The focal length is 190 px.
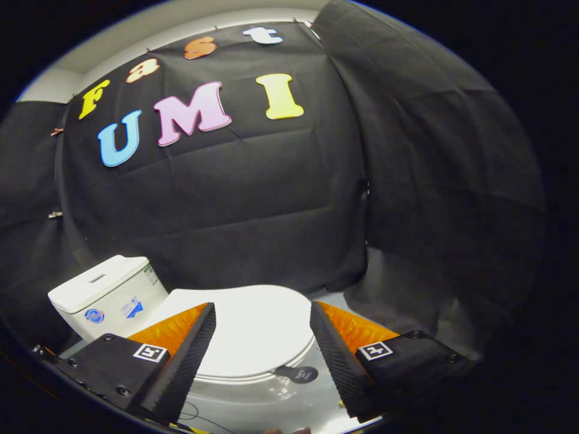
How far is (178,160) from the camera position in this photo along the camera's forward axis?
2.495 feet

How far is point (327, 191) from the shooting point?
2.922 ft

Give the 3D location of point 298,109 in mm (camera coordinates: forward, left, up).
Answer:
(757, -57, 562)

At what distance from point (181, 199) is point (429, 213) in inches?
42.06

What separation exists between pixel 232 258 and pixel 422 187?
0.923 m

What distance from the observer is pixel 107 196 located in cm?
71.5

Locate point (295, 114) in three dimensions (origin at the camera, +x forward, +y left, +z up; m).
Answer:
(0.762, -0.042, 0.532)

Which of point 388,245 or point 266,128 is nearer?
point 266,128

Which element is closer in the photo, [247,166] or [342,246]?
[247,166]

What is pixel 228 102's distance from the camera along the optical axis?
0.717 metres

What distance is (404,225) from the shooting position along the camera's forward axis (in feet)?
2.419

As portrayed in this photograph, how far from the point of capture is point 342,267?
1.043m

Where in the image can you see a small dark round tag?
[297, 374]

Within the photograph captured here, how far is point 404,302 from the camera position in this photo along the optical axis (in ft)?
2.650

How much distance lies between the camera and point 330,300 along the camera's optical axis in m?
1.128

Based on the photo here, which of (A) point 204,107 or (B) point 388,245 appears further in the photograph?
(B) point 388,245

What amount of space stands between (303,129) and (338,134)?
169 millimetres

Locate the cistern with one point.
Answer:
[105, 295]

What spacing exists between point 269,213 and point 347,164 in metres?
0.452
